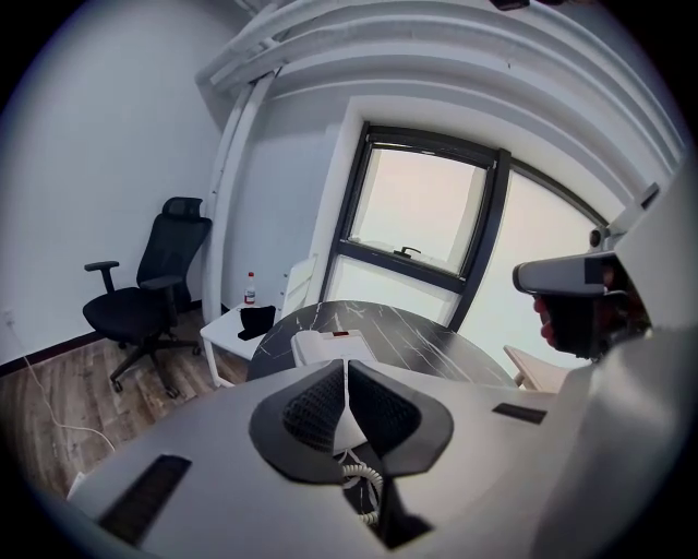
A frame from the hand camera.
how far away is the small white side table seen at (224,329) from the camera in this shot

about 72.1 centimeters

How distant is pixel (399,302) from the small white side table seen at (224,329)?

about 110.1 centimeters

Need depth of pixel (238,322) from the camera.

about 80.2 centimeters

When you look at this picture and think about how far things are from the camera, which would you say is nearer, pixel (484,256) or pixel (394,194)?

pixel (484,256)

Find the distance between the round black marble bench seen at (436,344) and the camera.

about 53.1 centimeters

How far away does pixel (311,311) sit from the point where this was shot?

about 55.9 centimeters

